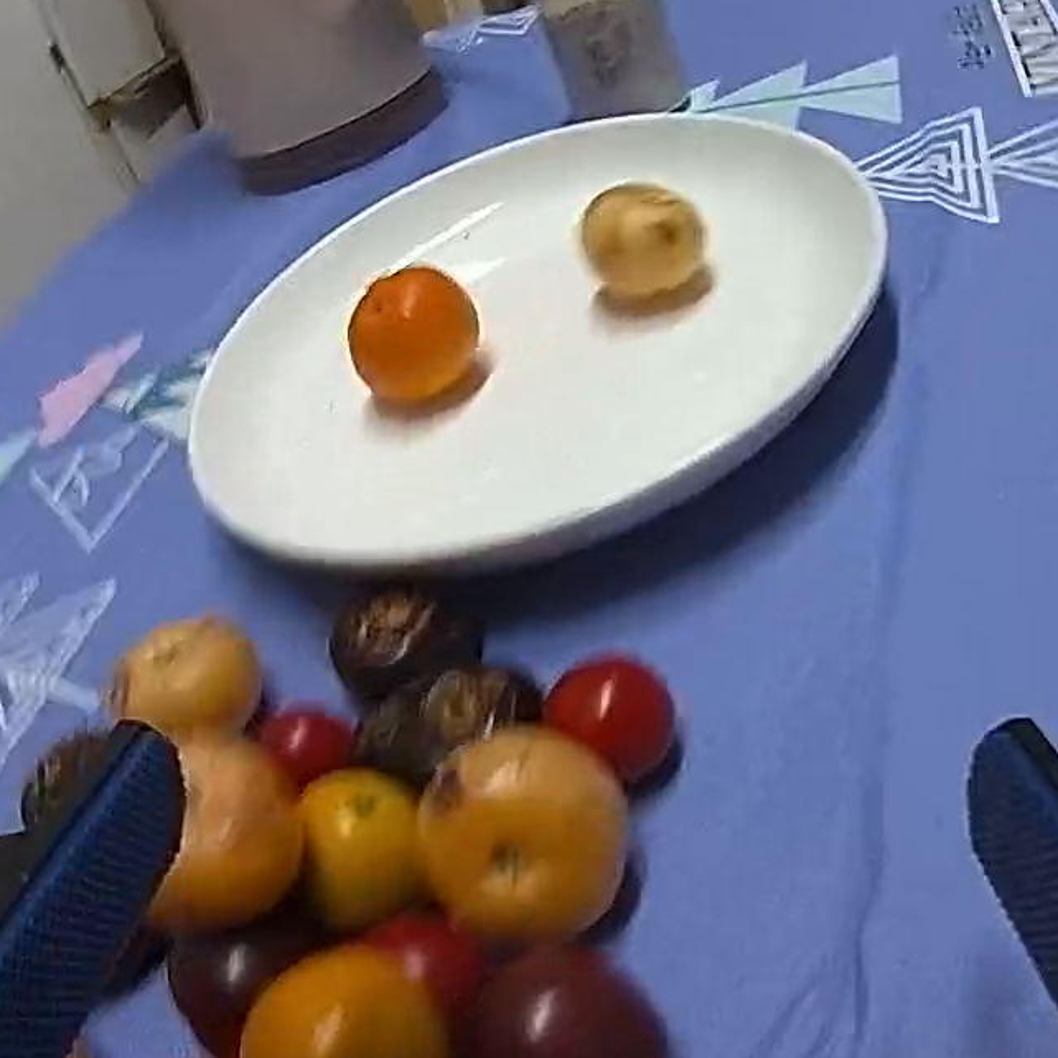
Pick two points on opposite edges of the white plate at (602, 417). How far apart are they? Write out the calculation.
Actual size ~ 24.6 cm
Edge pixels: (200, 490), (877, 203)
Apparent size = sqrt((877 - 200)**2 + (490 - 203)**2) = 735 px
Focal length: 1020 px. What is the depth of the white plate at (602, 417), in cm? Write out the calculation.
Distance = focal length * actual size / apparent size = 1020 * 24.6 / 735 = 34.1 cm
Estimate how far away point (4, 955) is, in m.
0.067
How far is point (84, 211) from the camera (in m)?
1.550
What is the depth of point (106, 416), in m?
0.467
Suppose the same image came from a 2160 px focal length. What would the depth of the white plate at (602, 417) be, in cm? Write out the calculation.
Distance = focal length * actual size / apparent size = 2160 * 24.6 / 735 = 72.3 cm
